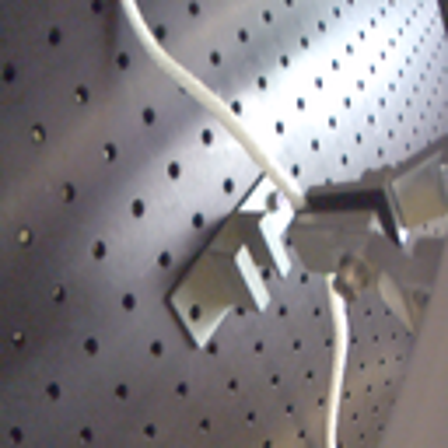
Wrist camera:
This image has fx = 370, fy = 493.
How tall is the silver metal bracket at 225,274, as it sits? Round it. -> 3 cm.
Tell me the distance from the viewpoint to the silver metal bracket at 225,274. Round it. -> 19 cm.
